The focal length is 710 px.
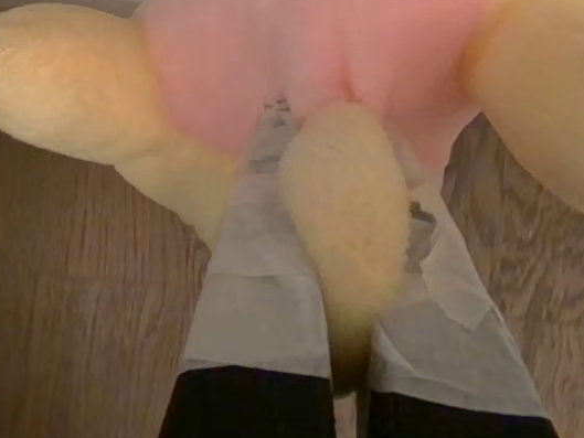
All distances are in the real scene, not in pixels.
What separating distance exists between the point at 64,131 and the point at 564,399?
57.4 cm

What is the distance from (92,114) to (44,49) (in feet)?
0.048

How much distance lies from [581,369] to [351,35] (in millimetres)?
568

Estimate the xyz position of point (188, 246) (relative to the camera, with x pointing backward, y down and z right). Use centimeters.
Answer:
(-58.4, 2.2, -8.6)

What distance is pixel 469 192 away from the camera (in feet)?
1.968

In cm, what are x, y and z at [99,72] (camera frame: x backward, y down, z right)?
(-13.0, -2.7, -3.6)

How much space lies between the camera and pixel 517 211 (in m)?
0.608

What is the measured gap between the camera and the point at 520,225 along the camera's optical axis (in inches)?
23.95

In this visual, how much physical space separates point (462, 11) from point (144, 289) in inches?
19.54

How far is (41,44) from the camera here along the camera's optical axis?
124mm

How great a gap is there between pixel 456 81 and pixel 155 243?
483 mm

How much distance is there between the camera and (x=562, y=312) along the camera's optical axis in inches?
24.11

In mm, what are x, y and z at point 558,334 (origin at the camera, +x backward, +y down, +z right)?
(-612, 96, 221)

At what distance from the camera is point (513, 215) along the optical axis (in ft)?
1.994

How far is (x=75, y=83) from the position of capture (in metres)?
0.127

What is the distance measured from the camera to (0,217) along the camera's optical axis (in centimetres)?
57.2

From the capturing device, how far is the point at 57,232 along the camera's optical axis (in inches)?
22.69
